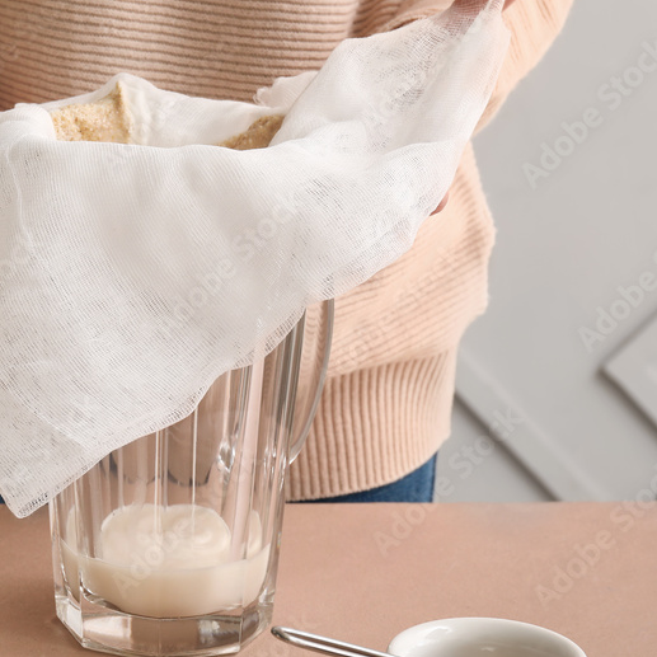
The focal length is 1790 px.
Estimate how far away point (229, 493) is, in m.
0.923
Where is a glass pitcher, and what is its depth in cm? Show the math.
Pixel: (189, 515)
Endpoints: (95, 650), (332, 301)
Span in pixels = sqrt((332 - 95)^2 + (650 - 301)^2) = 422 px
Actual span ≈ 21.6 cm
Distance = focal length * actual span / span in pixels = 1790 * 21.6 / 422 = 91.6 cm
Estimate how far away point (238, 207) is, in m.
0.807
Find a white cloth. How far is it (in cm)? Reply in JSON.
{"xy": [179, 238], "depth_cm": 81.1}
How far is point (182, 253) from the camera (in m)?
0.812
